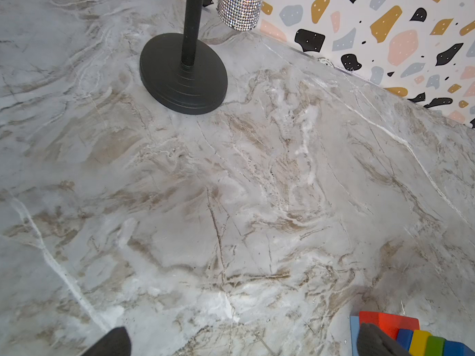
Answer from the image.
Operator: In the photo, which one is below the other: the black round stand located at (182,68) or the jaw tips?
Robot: the jaw tips
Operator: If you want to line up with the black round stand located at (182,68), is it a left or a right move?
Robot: left
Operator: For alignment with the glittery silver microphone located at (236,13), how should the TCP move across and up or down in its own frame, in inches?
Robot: 0.2 in left, then 5.6 in up
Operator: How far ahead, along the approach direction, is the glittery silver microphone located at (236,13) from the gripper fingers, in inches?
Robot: approximately 7.9 in
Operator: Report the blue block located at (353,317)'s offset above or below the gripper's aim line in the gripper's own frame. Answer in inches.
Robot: 6.0 in down
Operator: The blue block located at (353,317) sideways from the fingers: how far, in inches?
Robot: 5.3 in right
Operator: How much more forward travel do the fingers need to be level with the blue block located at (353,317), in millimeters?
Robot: approximately 136 mm
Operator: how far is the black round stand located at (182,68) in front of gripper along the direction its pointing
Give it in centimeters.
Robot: approximately 28.2 cm
